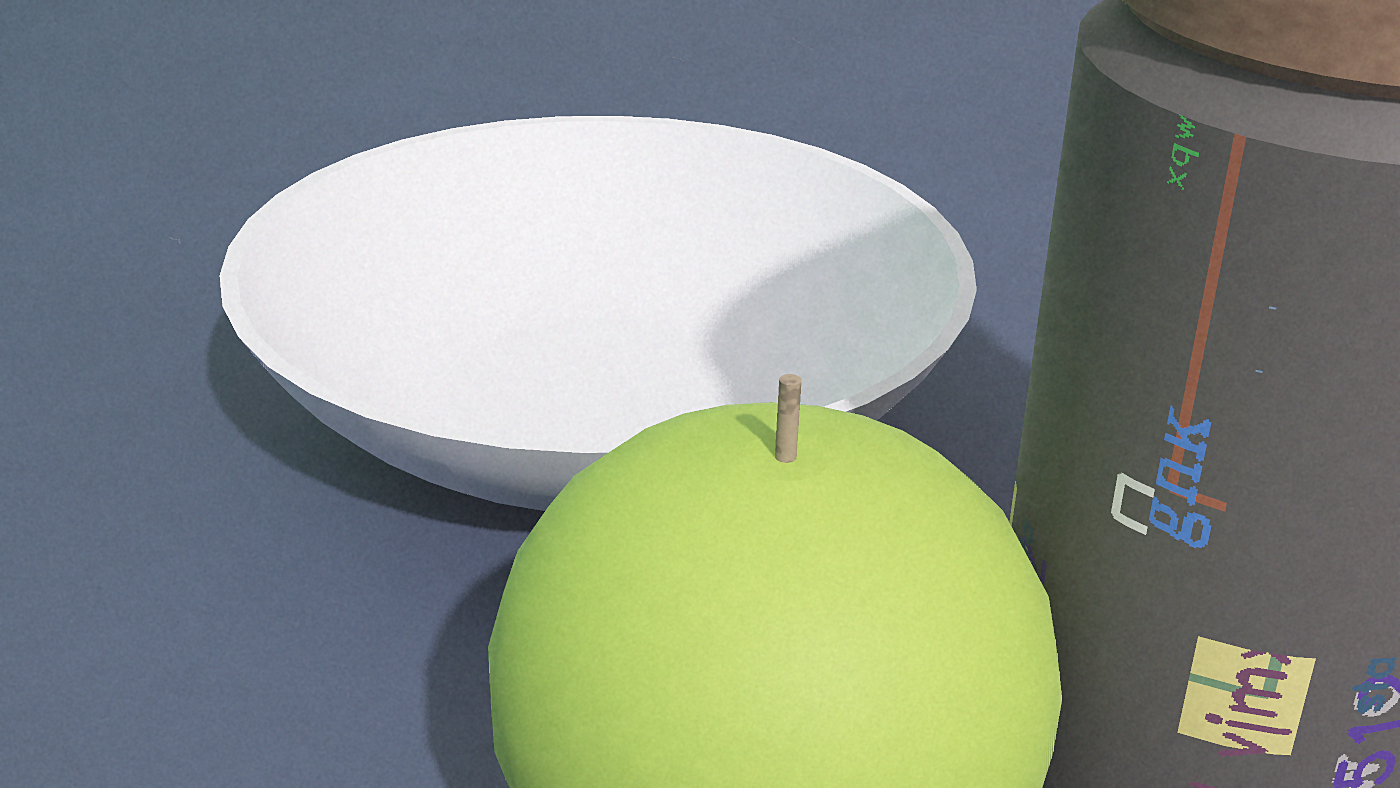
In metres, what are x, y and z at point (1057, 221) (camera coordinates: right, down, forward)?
(0.043, -0.021, 0.208)

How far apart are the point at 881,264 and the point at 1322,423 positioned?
15.8 centimetres

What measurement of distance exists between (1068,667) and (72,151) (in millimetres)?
306

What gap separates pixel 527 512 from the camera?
0.301 metres

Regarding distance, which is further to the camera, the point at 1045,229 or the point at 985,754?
the point at 1045,229

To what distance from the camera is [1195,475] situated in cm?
19.5

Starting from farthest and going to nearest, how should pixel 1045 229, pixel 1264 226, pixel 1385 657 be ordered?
pixel 1045 229 > pixel 1385 657 > pixel 1264 226

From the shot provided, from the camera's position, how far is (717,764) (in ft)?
0.596

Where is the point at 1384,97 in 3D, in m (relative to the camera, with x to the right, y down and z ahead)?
(0.067, -0.029, 0.172)

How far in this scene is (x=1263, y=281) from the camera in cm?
18.1

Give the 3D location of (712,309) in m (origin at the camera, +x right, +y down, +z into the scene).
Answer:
(0.003, -0.017, 0.356)

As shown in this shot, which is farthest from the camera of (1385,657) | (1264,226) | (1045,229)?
(1045,229)

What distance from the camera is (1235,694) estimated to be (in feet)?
0.674

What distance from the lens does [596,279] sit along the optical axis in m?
0.362

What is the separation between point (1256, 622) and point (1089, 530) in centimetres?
2.2

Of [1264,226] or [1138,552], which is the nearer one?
[1264,226]

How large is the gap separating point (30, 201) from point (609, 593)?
26.8cm

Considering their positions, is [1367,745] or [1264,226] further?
[1367,745]

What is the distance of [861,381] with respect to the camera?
12.52 inches

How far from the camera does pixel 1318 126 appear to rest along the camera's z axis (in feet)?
0.569

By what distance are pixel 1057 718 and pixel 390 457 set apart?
118mm

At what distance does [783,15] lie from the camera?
21.08 inches

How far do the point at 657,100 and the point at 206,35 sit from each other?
0.138 metres
